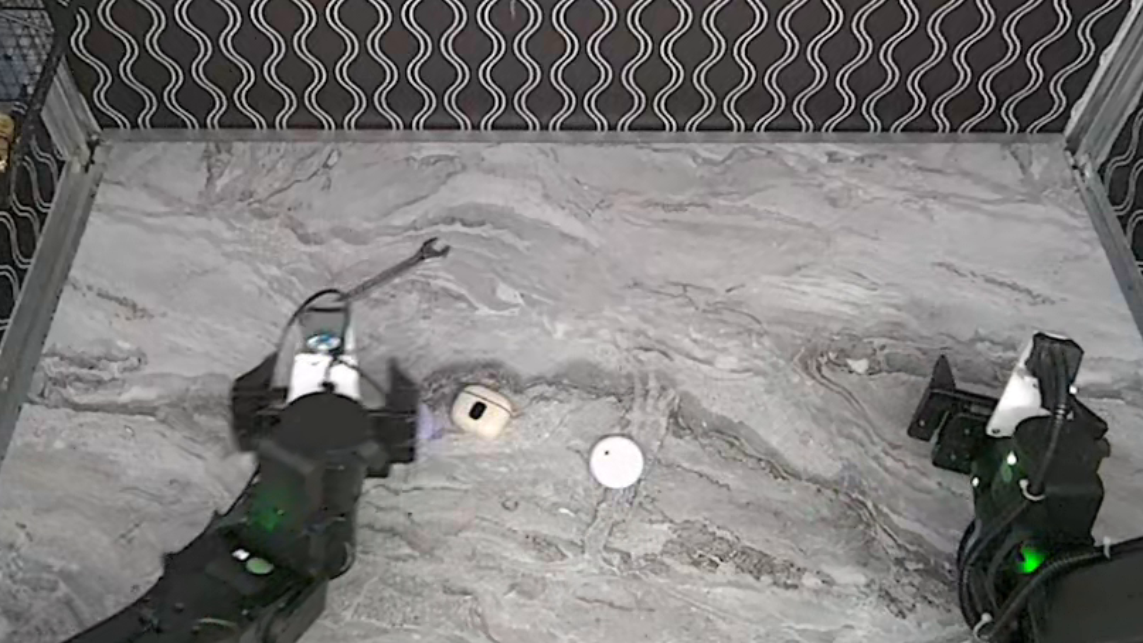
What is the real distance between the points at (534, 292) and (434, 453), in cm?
20.6
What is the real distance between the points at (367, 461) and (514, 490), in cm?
31.7
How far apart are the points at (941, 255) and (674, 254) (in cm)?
28.7
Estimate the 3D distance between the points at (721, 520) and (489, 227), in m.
0.40
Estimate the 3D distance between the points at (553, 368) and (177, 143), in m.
0.53
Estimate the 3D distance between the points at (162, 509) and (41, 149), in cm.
49.1
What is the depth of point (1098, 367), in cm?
103.5
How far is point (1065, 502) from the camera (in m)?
0.70
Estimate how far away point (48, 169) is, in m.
1.22
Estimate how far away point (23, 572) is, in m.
0.90
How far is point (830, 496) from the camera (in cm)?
95.3
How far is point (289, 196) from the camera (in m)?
1.18
